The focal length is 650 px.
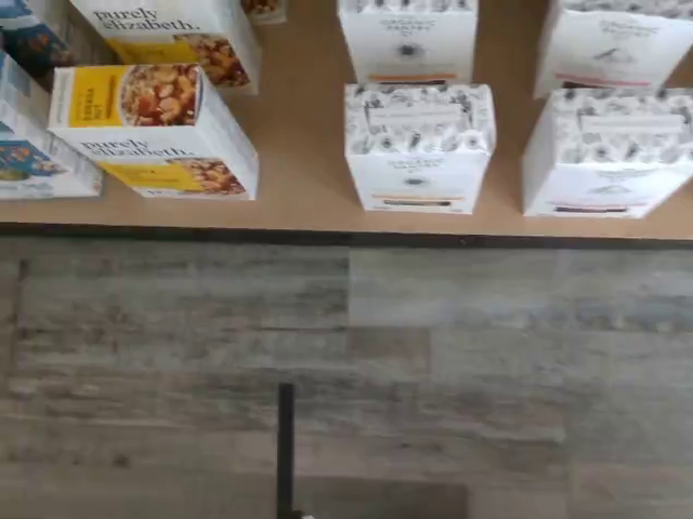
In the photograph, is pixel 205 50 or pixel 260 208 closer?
pixel 205 50

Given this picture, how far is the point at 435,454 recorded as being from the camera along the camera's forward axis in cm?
73.6

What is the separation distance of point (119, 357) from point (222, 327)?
5.18 inches

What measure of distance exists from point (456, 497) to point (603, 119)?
0.430 meters

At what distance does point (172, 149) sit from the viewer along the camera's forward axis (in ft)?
1.941

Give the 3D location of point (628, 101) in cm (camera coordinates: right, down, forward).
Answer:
(22.1, -13.8, 53.2)

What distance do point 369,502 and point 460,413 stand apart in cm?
14.2

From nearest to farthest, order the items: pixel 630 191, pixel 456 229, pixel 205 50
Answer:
pixel 630 191 < pixel 205 50 < pixel 456 229

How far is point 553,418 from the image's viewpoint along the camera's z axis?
2.395ft

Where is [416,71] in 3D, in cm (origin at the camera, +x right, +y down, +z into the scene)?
(6.2, -20.5, 67.3)

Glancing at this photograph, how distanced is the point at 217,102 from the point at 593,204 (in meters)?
0.372

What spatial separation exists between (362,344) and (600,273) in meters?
0.288

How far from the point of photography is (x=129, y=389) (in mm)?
789

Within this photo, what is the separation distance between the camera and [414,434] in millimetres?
743

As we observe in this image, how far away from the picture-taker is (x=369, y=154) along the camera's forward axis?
54.8 cm

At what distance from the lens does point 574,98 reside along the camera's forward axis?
21.17 inches

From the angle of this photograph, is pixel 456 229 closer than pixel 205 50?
No

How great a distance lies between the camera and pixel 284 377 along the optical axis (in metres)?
0.771

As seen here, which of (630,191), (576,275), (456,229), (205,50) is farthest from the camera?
(576,275)

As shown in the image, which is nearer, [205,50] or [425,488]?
[205,50]

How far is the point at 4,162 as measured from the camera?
0.660m

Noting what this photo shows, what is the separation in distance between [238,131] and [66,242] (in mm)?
319

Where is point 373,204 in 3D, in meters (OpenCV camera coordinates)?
(0.018, -0.071, 0.697)
